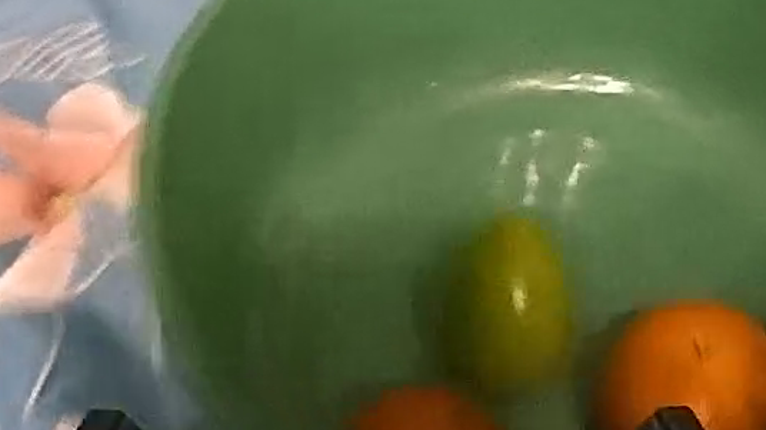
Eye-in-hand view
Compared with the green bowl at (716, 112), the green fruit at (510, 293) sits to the left in the photo.
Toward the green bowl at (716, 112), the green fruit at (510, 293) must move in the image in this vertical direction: up.
